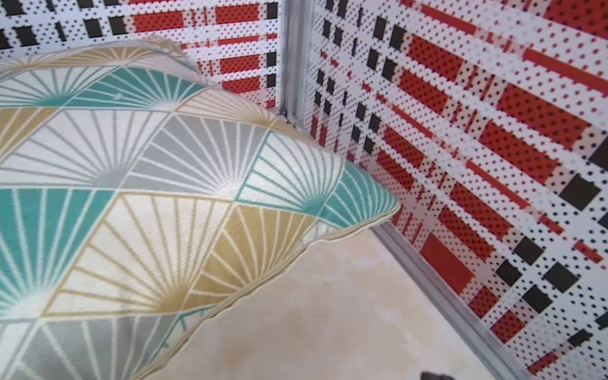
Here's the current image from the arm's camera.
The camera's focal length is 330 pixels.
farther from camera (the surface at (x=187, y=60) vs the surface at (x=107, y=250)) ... surface at (x=187, y=60)
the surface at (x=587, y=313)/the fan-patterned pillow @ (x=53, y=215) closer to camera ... fan-patterned pillow @ (x=53, y=215)
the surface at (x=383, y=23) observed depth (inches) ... 15.9
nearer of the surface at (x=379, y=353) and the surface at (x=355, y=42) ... surface at (x=379, y=353)
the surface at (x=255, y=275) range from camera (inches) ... 9.3
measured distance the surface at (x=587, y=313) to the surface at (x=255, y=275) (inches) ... 11.2
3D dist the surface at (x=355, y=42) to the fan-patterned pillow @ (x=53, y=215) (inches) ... 15.7
